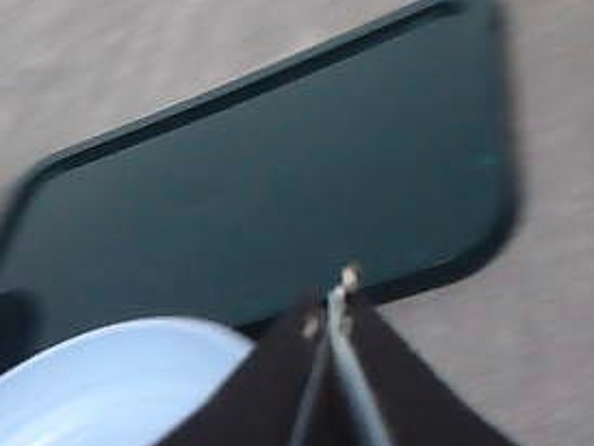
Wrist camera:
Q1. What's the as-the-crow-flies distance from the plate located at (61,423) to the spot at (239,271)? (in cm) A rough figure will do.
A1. ~8cm.

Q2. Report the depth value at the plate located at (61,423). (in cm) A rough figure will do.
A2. ~34cm.

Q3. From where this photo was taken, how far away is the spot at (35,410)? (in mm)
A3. ~342mm.

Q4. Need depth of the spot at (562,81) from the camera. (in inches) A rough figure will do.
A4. ~13in.

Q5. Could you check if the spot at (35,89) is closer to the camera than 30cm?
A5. No.

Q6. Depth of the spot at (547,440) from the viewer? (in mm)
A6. ~250mm.

